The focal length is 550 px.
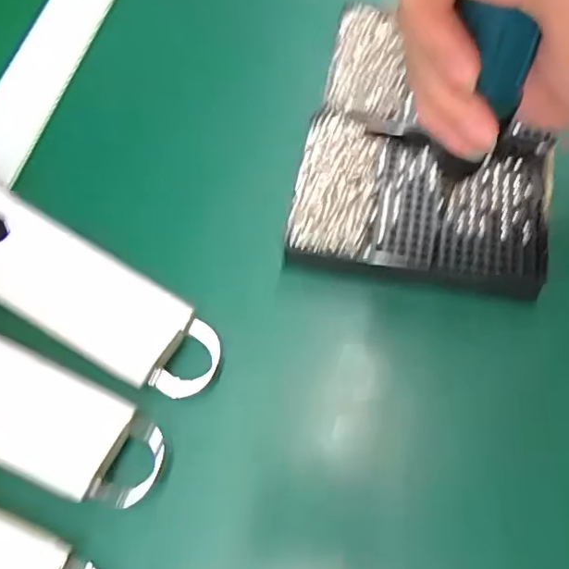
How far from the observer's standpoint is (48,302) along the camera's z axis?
0.273 metres

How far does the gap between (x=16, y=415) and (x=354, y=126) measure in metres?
0.223

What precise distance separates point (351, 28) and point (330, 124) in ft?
0.248

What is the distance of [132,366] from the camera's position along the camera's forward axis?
0.263 metres

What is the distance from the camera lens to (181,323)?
27.0 cm

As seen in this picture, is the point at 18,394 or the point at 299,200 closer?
the point at 18,394

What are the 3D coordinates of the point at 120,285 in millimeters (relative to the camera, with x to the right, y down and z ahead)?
(-78, 1, 278)

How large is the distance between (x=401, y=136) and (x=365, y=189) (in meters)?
0.042

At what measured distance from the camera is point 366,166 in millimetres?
303

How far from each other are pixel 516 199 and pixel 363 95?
4.19 inches

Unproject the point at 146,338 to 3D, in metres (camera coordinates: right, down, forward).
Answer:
(-0.064, 0.026, 0.268)

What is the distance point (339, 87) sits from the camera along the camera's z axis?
32.0cm

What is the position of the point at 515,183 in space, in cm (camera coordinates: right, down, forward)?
(13.0, -5.7, 29.8)

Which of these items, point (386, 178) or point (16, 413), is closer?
point (16, 413)

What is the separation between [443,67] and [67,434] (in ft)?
0.707

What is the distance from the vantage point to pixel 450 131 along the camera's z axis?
19.8 centimetres

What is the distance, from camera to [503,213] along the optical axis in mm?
291

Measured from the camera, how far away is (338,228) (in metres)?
0.286

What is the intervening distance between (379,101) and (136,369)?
202 mm

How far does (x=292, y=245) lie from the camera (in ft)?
0.918

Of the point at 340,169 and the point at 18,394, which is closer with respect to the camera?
the point at 18,394
